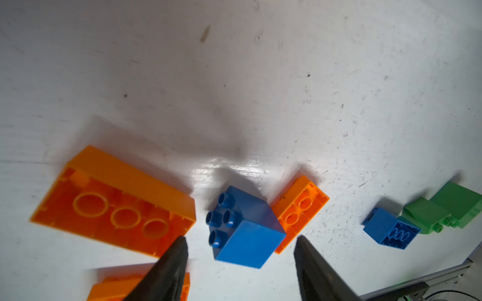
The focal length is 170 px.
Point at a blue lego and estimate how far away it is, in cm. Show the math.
Location: (246, 235)
Endpoints: (212, 211), (272, 252)
Size in pixels = sqrt((272 - 212)^2 + (252 - 211)^2) = 73 px
Real size ≈ 4.8 cm
Distance = focal length * real size / size in pixels = 170 * 4.8 / 73 = 11.2 cm
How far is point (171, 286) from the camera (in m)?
0.077
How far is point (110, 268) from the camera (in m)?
0.119
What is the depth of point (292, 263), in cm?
18.7
